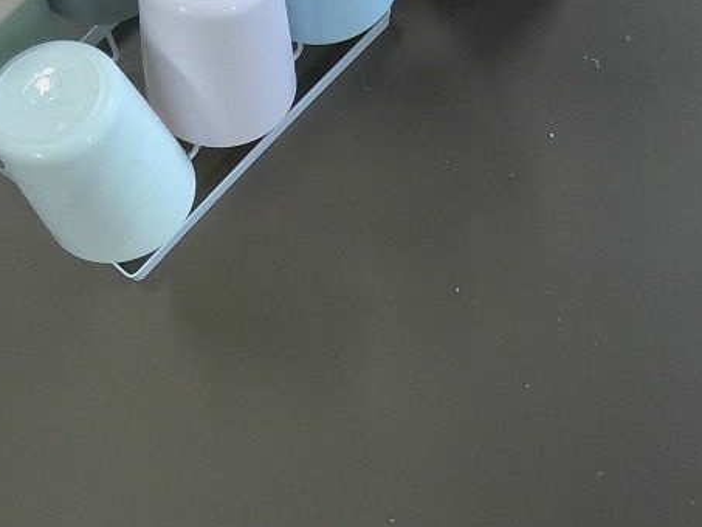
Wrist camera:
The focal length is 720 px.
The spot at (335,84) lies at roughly 17 inches from the camera.
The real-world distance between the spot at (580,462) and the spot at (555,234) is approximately 5 inches.
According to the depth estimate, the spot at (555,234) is 17 inches from the camera.
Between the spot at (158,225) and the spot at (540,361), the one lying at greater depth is the spot at (540,361).
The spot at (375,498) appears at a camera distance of 16 inches.
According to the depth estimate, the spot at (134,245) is 13 inches from the camera.
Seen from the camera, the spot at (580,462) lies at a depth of 16 inches.
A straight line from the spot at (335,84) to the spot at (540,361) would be 8 inches long.
